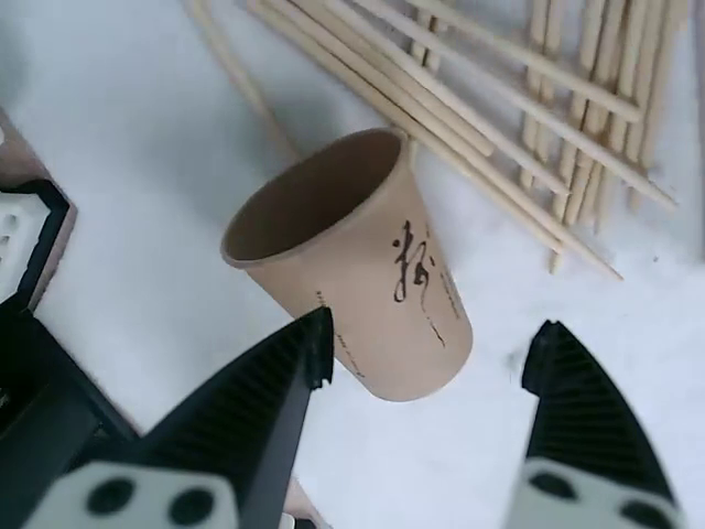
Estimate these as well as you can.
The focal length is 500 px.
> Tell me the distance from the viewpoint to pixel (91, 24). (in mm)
185 mm
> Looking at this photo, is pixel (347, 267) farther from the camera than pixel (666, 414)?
no
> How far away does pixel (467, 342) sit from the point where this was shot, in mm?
187 mm
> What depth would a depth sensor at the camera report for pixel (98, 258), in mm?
221 mm
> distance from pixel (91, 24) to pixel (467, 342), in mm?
184 mm
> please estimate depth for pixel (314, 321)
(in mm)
128 mm
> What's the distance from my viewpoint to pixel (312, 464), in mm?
268 mm
